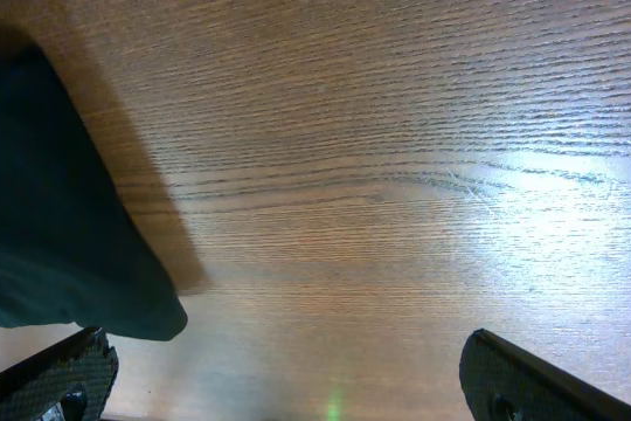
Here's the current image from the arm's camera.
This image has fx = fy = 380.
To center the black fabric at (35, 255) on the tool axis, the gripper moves 14.9 centimeters to the left and 4.6 centimeters down.
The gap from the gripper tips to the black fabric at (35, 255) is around 19.6 centimeters.
